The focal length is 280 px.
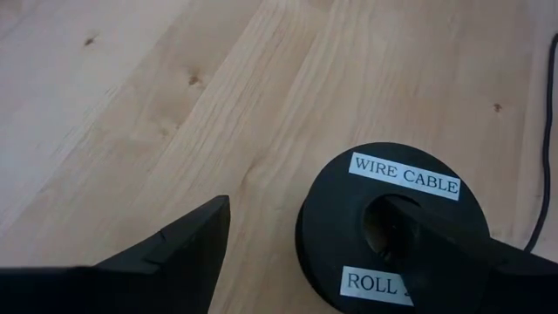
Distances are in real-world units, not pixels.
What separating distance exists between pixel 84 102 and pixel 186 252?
0.446 feet

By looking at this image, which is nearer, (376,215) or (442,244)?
(442,244)

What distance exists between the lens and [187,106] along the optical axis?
0.157 metres

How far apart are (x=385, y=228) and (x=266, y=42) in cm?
13.2

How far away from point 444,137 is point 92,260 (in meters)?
0.187

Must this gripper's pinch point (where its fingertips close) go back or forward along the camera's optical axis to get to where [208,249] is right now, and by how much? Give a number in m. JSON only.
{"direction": "back", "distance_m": 0.027}

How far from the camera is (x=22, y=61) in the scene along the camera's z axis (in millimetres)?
166

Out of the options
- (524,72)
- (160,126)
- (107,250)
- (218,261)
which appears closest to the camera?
(218,261)

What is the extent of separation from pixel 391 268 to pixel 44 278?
0.302 feet

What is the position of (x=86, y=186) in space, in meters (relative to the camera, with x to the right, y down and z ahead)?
(-0.096, 0.013, 0.139)

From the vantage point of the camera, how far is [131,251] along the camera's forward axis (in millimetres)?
64

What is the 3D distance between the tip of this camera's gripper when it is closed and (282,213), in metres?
0.030

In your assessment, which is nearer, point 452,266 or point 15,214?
point 452,266

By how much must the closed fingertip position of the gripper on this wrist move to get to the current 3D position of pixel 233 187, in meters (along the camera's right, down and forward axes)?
(-0.034, -0.005, 0.031)

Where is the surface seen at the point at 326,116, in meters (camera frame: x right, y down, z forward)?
(0.025, -0.024, 0.158)

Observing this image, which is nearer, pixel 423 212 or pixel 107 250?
pixel 423 212

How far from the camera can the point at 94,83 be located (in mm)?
161

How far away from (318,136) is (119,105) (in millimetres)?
112

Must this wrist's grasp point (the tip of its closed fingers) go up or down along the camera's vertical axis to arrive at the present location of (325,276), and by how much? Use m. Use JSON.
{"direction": "down", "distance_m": 0.019}

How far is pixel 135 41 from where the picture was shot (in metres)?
0.173

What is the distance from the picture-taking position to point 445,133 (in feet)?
0.512

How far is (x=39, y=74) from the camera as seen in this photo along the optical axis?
162 millimetres

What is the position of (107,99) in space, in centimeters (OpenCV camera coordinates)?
(-9.7, -3.4, 15.7)

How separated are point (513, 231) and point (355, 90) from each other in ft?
0.352

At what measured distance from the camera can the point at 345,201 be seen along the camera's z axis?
104 mm

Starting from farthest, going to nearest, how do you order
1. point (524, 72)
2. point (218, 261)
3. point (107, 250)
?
1. point (524, 72)
2. point (107, 250)
3. point (218, 261)

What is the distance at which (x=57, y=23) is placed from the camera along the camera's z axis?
177 millimetres
